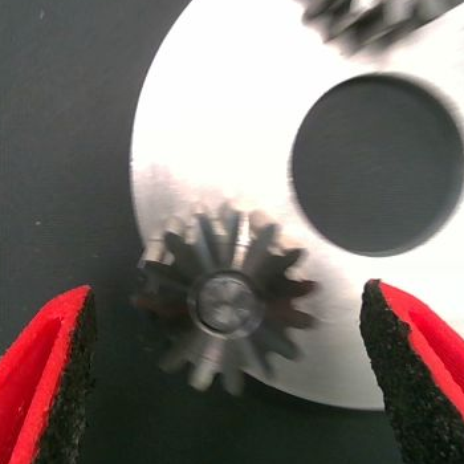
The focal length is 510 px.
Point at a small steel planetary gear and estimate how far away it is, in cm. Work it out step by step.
Position in the image: (216, 284)
Endpoints: (193, 219), (258, 373)
Size in pixels = √((258 - 193)² + (373 - 219)²) = 167 px
Actual size ≈ 3.7 cm
Distance = focal length · actual size / size in pixels = 510 · 3.7 / 167 = 11.3 cm
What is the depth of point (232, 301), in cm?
11.1
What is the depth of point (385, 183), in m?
0.146
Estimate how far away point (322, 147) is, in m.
0.146
